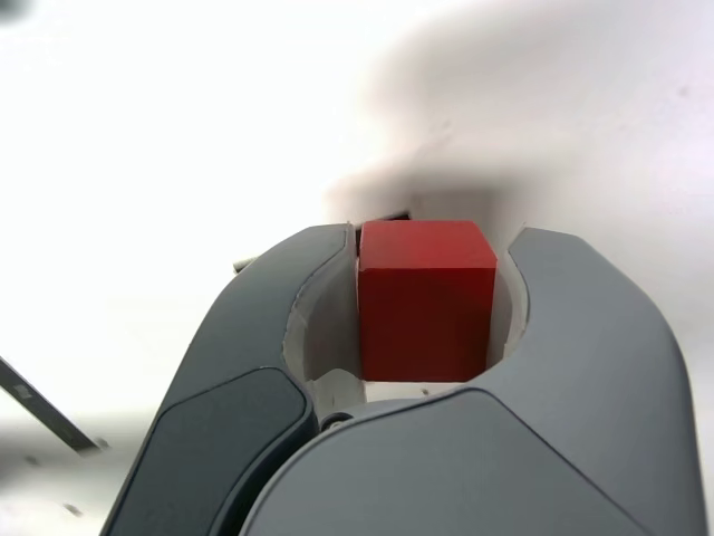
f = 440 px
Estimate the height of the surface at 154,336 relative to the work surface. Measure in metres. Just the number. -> 0.000
